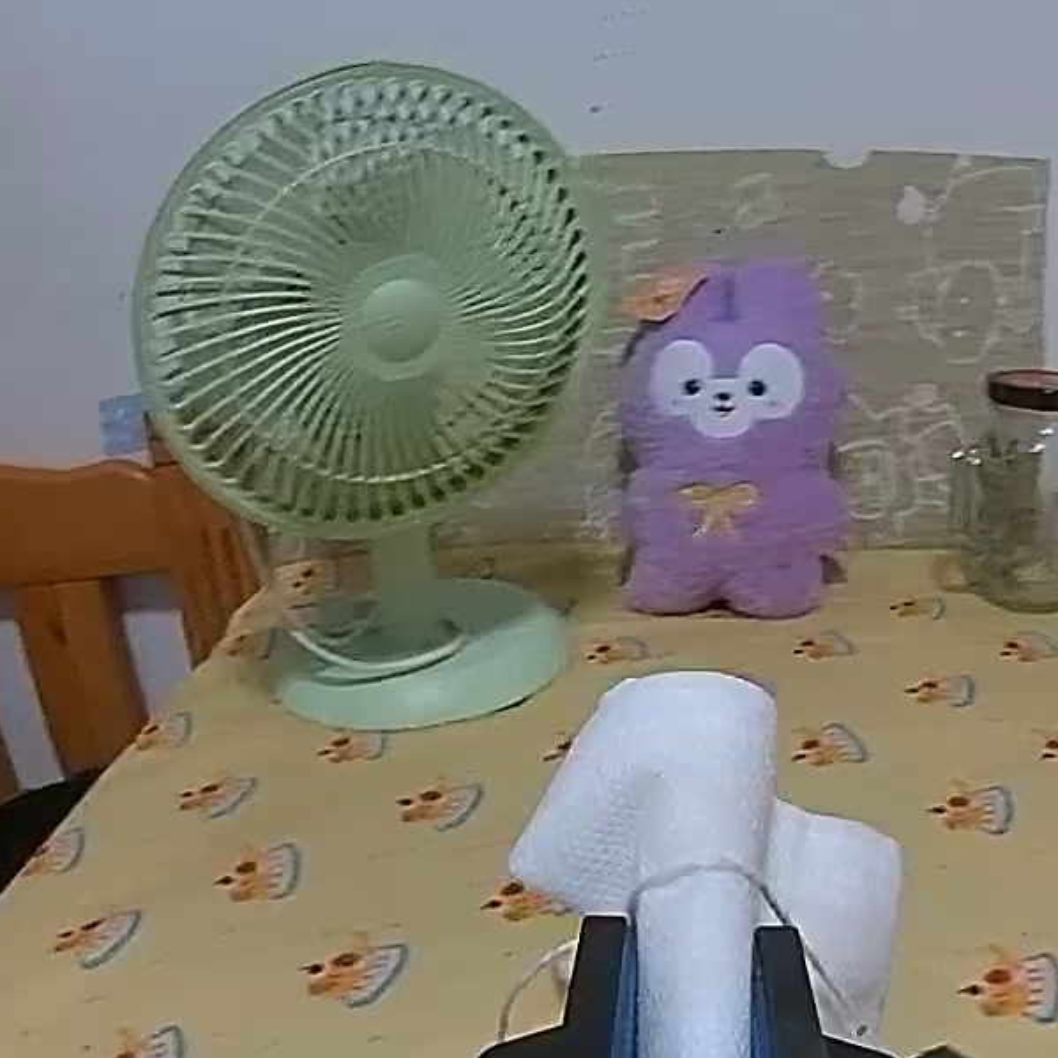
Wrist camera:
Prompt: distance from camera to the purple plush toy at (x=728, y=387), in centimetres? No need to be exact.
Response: Roughly 63 cm from the viewpoint.

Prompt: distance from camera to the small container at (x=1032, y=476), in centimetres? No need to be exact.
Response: Roughly 62 cm from the viewpoint.

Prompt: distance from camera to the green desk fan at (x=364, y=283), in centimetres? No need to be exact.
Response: Roughly 41 cm from the viewpoint.

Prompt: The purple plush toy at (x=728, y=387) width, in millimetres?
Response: About 125 mm across.

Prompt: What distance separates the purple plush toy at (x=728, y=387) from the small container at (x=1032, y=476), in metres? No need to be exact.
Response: Looks like 0.19 m.

